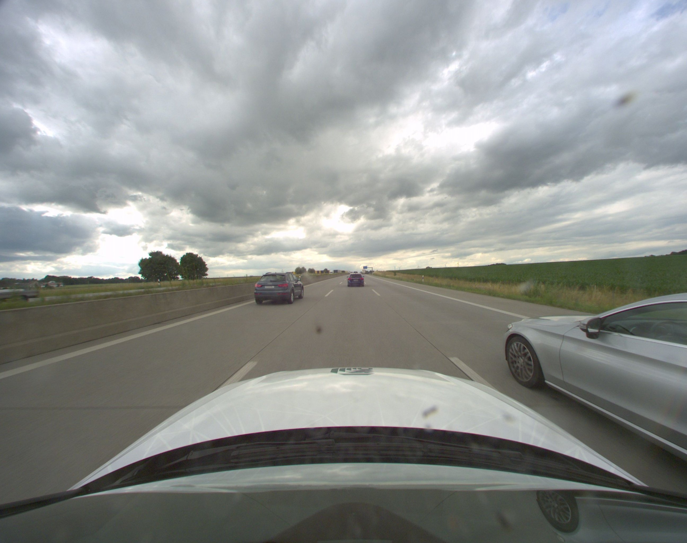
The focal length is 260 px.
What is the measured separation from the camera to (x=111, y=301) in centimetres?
671

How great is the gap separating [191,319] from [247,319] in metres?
2.00

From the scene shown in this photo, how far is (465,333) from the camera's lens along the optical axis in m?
6.22

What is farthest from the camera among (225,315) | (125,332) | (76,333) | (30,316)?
(225,315)

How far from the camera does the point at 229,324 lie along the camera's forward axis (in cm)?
774

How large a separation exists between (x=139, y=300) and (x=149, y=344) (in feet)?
9.33

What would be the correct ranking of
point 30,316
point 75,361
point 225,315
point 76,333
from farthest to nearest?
point 225,315 > point 76,333 > point 30,316 > point 75,361

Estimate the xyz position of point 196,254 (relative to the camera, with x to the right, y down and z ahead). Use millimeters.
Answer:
(-36991, -3761, 62436)

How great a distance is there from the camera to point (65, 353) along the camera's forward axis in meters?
5.01

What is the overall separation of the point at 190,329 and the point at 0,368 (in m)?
3.10

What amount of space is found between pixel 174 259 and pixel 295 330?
2279 inches

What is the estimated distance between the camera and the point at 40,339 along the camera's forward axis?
5047 mm

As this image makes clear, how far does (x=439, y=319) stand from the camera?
8.09 m

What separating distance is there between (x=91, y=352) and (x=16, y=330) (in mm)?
1260

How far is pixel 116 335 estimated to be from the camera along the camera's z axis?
653 cm

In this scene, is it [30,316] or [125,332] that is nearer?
[30,316]

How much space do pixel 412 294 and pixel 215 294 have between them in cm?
1175

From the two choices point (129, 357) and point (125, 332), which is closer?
point (129, 357)

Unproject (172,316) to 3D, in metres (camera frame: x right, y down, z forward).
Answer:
(-5.96, 1.56, 8.73)

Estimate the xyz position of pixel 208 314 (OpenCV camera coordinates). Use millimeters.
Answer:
(-5313, 1649, 9748)

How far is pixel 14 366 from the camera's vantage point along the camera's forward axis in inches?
171

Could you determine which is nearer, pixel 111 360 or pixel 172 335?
pixel 111 360

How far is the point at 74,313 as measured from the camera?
579 centimetres
